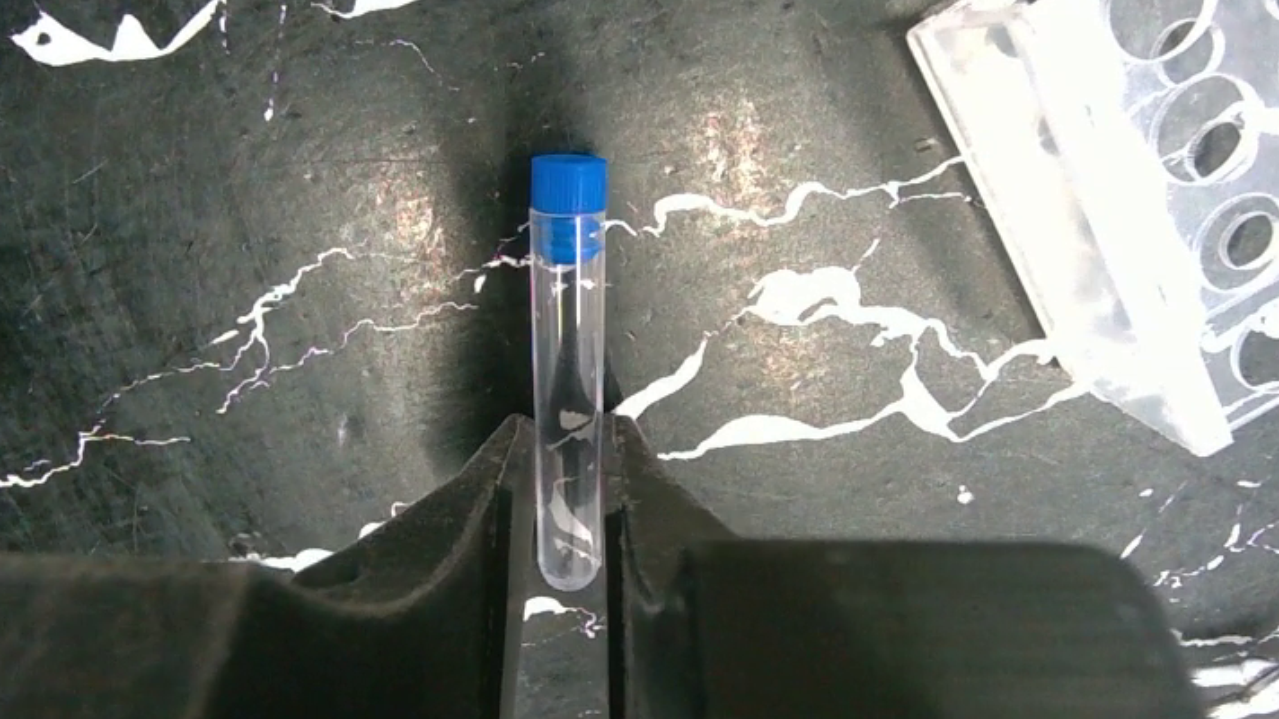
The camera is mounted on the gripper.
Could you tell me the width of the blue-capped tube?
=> 13 mm
